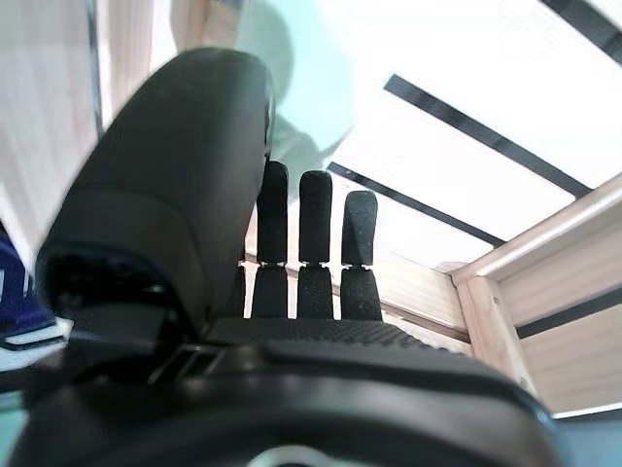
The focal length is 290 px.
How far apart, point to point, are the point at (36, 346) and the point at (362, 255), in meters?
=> 0.634 meters
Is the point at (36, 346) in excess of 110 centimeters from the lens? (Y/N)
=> N
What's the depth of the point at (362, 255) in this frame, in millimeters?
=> 132 millimeters
